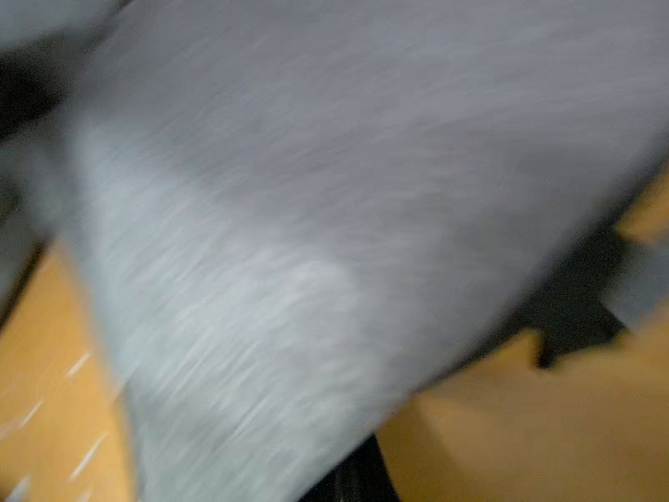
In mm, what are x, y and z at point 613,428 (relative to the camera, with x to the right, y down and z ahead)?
(90, 53, 92)

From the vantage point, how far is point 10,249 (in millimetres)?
163

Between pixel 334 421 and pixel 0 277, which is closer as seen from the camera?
pixel 334 421

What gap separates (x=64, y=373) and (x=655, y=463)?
244 millimetres

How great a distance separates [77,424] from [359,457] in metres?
0.146

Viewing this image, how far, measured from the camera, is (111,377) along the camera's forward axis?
135 mm

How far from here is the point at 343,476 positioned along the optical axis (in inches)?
3.17

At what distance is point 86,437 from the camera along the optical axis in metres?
0.128

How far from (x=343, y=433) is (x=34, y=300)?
0.637 ft

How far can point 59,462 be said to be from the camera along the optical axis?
127mm

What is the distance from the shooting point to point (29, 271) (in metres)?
0.170

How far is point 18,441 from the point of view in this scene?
134 mm

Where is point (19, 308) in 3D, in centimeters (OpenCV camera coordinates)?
(-18.5, 3.1, 16.3)

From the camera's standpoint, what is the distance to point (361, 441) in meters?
0.072

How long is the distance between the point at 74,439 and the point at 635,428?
0.222m

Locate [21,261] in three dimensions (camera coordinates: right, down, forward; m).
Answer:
(-0.188, 0.006, 0.167)

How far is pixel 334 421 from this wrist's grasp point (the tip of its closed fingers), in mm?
4

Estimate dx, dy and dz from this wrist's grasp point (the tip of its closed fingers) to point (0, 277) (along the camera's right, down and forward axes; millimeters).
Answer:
(-191, -36, 63)

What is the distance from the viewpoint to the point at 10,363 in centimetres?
15.1

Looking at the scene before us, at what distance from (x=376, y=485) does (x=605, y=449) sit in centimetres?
8.4

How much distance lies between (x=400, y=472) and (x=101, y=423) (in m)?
0.134
